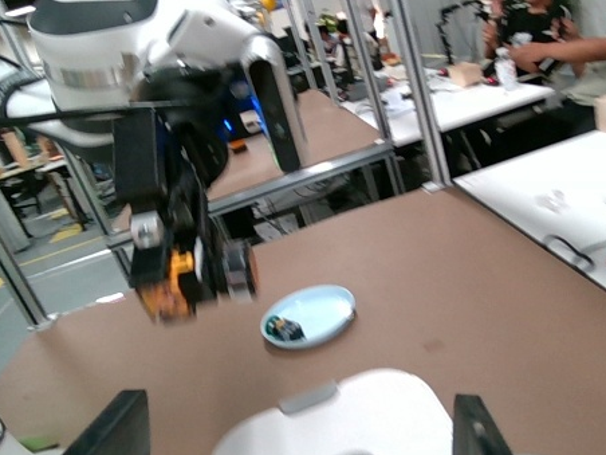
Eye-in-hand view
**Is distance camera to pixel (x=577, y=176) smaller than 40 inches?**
No

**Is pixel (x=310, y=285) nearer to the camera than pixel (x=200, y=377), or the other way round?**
Pixel (x=200, y=377)

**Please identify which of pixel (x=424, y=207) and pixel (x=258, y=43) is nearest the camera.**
Pixel (x=258, y=43)

